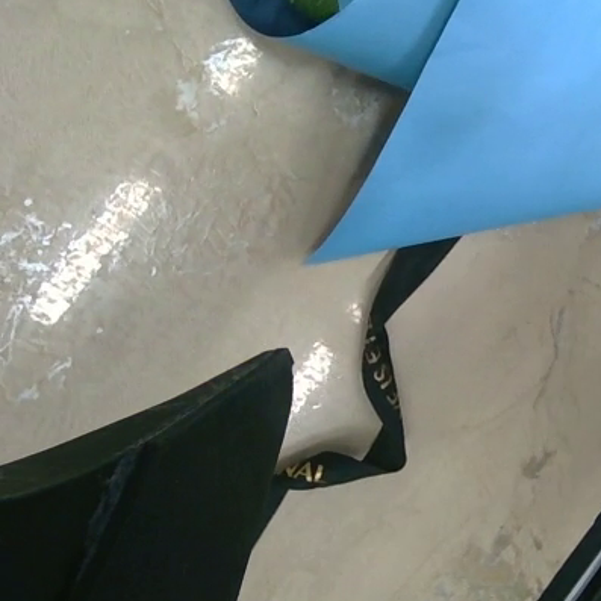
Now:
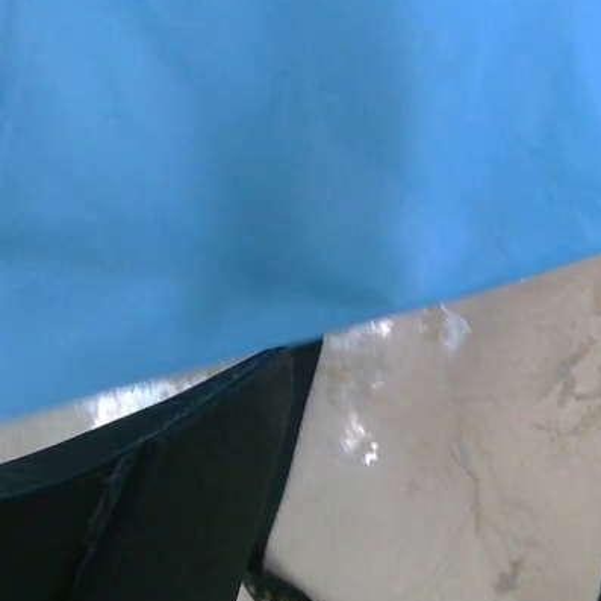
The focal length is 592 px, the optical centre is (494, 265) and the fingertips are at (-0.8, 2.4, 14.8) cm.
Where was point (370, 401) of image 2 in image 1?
[520, 235]
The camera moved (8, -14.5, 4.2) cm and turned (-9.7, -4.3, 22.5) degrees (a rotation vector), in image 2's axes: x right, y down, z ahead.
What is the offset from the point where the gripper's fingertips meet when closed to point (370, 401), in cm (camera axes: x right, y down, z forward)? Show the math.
In image 1: (520, 235)
Lens distortion: small
Corrected for the turn = (520, 235) rotated by (9.7, 4.3, -22.5) degrees = (531, 118)
Disparity in y = 118 - 401 = -283 px
Pixels from centre = 118 - 265 = -147 px
Depth = (focal length · move down - pixels from centre · move ahead) / disparity = (592 · (-14.5) - (-147) · 4.2) / (-283) = (-8584 - (-617.4)) / (-283) = -7966.6 / (-283) = 28.2 cm
Right of the camera = (x - centre x) · depth / focal length = (370 - 494) · 28.2 / 592 = -5.9 cm
Down from the camera = (y - centre y) · depth / focal length = (401 - 265) · 28.2 / 592 = 6.5 cm
From the fingertips = (right, down, depth) - fingertips = (-5.9, 6.5, 28.2) - (-0.8, 2.4, 14.8) = (-5.1, 4.1, 13.4) cm
Would the fingertips close on that exact spot? no
